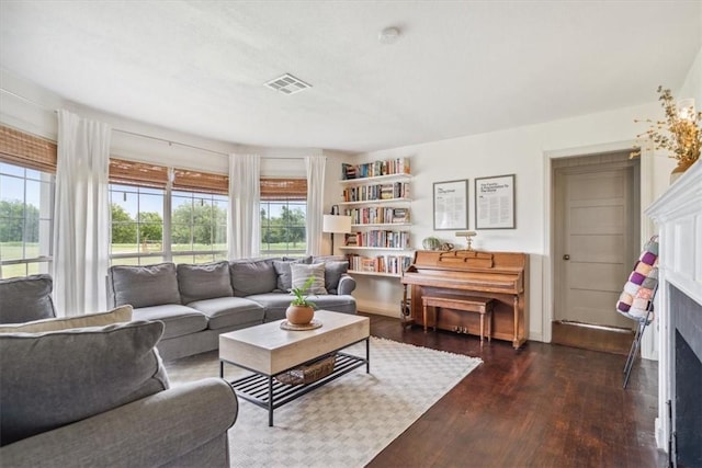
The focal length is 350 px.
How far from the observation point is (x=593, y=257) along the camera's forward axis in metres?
4.50

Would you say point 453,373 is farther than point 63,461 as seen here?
Yes

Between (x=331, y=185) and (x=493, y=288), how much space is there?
2.74 m

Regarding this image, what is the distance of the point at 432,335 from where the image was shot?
13.0ft

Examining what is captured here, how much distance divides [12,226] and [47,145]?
77cm

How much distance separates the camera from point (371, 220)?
16.6 ft

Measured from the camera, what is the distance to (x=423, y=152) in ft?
15.4

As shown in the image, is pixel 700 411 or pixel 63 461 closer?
pixel 63 461

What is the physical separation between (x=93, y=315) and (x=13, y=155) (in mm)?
2495

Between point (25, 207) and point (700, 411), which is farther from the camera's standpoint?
point (25, 207)

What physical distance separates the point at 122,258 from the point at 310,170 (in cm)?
256

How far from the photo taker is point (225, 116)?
3.67 m

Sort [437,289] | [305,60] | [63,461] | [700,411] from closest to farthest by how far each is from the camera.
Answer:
1. [63,461]
2. [700,411]
3. [305,60]
4. [437,289]

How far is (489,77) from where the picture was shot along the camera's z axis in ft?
8.89

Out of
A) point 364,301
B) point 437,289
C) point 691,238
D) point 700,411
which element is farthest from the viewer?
point 364,301

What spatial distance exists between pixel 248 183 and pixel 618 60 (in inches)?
163

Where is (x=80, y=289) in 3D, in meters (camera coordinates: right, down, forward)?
(-2.58, 0.53, 3.31)

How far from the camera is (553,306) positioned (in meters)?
4.67

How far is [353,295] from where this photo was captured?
5332 millimetres

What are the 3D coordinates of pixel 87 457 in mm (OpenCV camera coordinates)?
(-665, 564, 876)

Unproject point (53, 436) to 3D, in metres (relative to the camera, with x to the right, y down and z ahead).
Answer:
(-0.75, 0.51, 0.87)

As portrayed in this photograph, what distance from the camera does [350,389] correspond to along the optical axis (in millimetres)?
2551

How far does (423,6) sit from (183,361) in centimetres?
331
